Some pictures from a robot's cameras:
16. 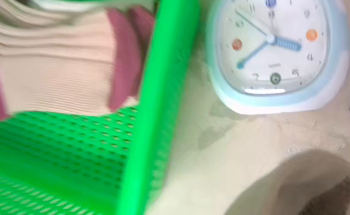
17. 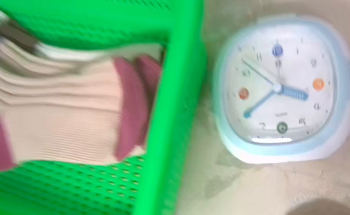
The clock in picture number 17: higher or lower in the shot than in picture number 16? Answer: lower
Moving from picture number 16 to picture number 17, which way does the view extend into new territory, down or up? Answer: up
